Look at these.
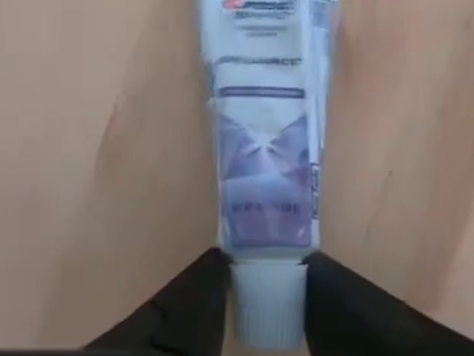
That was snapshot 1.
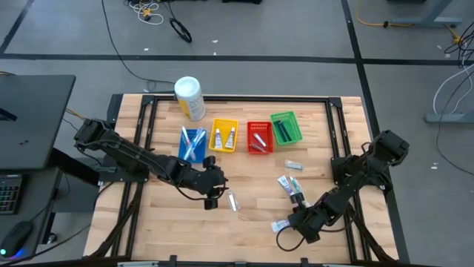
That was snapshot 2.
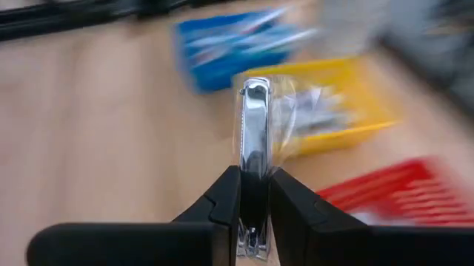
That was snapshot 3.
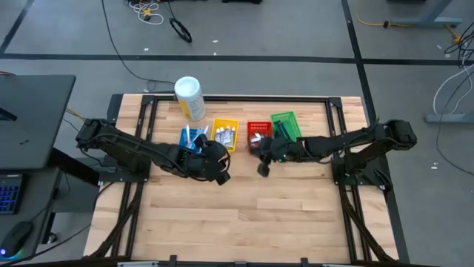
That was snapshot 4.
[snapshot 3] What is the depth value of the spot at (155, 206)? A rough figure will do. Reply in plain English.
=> About 25 centimeters from the camera.
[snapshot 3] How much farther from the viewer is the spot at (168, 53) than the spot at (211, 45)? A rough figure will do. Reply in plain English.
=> My estimate is 7 centimeters.
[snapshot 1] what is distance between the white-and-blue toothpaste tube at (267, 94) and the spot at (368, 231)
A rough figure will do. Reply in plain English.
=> Straight line: 4 centimeters.
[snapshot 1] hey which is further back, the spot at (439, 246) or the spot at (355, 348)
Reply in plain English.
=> The spot at (439, 246).
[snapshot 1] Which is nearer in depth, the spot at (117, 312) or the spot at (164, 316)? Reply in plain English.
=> I'd say the spot at (164, 316).
